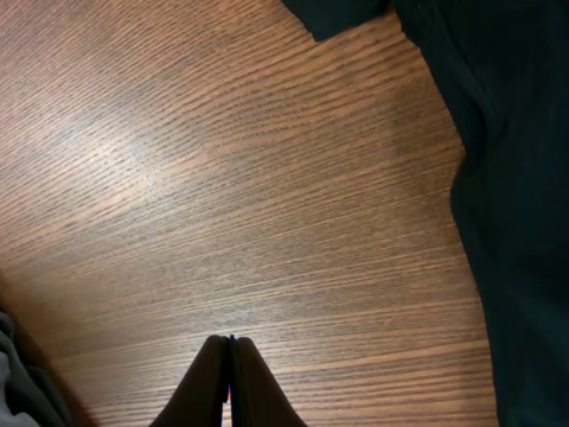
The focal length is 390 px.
**Question:** Relative to the gripper, how far over to the left or right is the cloth at (518, 52)?
**Answer:** Right by 0.102m

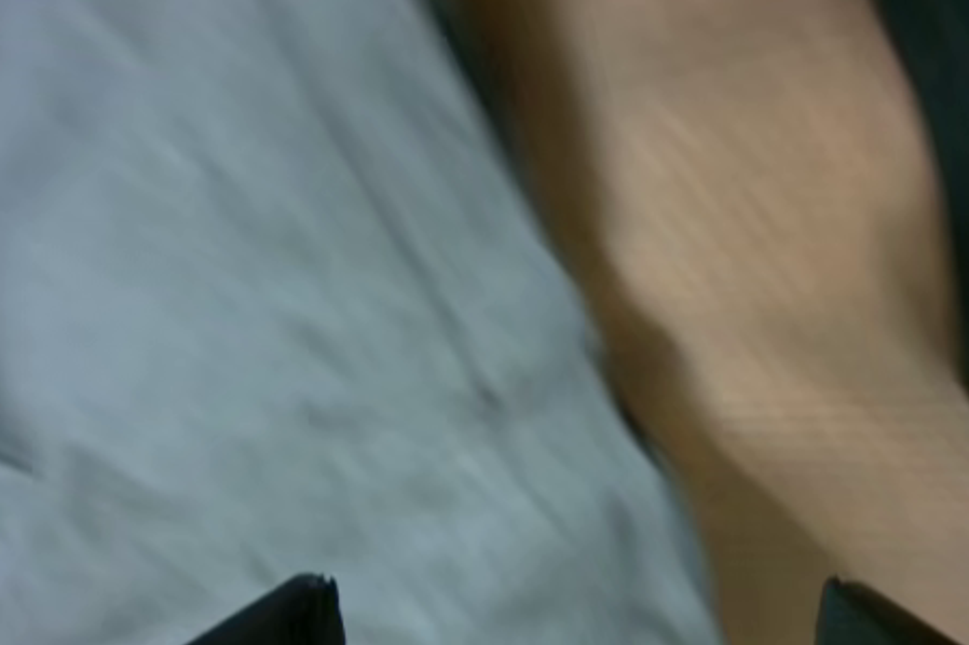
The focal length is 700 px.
**Question:** Relative to the gripper, how far over to the left or right is the grey cloth at (247, 380)?
**Answer:** Left by 0.095m

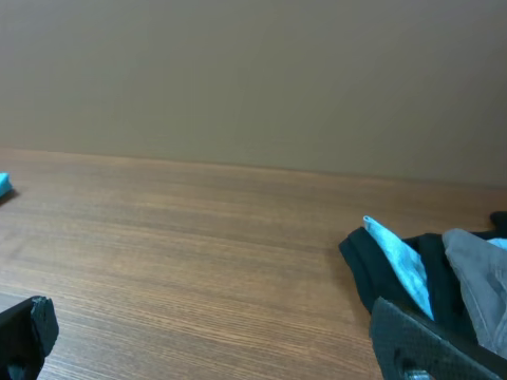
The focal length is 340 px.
**Question:** Relative to the gripper, how far over to the left or right is the grey cloth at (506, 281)?
**Answer:** Right by 0.274m

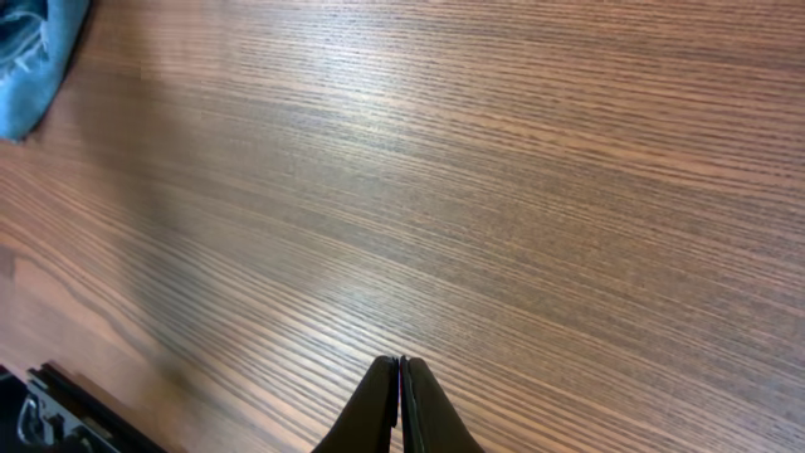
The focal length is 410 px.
**Question:** Relative to the gripper, how far over to the left or right is the cloth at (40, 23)?
**Answer:** Left by 0.308m

